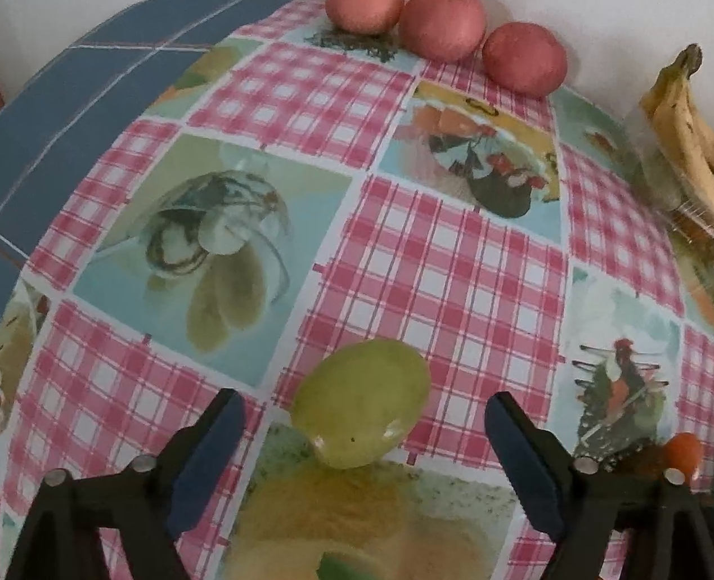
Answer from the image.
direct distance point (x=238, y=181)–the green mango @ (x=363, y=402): 5.1 inches
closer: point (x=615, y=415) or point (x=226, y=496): point (x=226, y=496)
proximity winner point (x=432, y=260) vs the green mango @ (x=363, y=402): the green mango @ (x=363, y=402)
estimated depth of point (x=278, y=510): 4.4 inches
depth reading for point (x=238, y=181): 6.6 inches
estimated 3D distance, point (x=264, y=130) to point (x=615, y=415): 10.1 inches
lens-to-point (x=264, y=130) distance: 7.2 inches
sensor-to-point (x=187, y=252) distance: 5.8 inches
